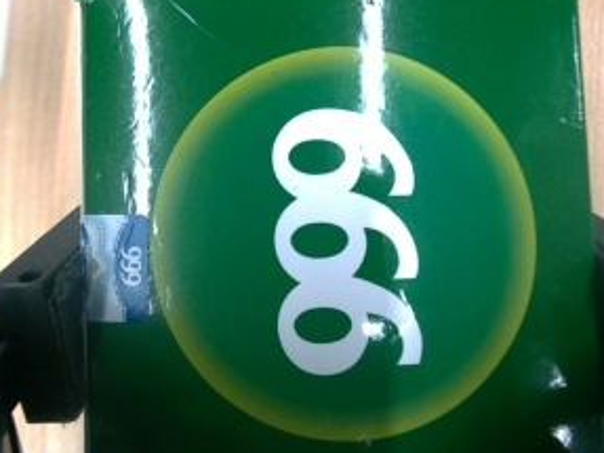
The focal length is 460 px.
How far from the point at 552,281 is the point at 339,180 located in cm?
3.7

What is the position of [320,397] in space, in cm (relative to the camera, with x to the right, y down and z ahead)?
(0.3, 2.7, 7.1)

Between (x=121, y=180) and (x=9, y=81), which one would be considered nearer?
(x=121, y=180)

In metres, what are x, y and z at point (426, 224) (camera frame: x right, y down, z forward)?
(0.020, 0.000, 0.072)

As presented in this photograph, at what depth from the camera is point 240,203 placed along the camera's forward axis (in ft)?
0.236

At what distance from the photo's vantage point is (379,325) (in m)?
0.072

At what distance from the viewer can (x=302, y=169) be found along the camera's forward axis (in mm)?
72

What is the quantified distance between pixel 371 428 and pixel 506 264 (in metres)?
0.033

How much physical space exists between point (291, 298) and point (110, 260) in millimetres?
29

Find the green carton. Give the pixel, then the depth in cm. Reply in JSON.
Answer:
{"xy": [341, 186], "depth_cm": 7.2}

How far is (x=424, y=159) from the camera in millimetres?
73

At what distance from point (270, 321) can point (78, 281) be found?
3.1 cm

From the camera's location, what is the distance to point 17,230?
5.86 inches

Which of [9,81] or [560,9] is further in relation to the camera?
[9,81]

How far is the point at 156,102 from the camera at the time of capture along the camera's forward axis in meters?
0.073

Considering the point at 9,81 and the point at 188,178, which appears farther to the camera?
the point at 9,81

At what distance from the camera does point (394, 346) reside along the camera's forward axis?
0.234 ft

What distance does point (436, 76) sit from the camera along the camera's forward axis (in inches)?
2.89
